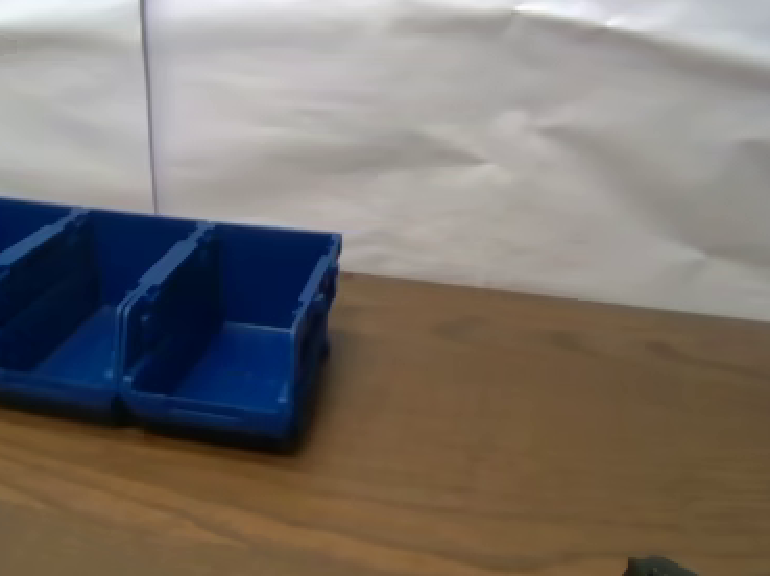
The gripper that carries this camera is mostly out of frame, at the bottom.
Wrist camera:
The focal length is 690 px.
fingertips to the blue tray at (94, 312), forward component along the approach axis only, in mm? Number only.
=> 383
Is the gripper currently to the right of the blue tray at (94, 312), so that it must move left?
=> Yep
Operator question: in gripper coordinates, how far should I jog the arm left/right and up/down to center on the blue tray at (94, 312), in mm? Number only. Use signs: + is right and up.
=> -165, -142
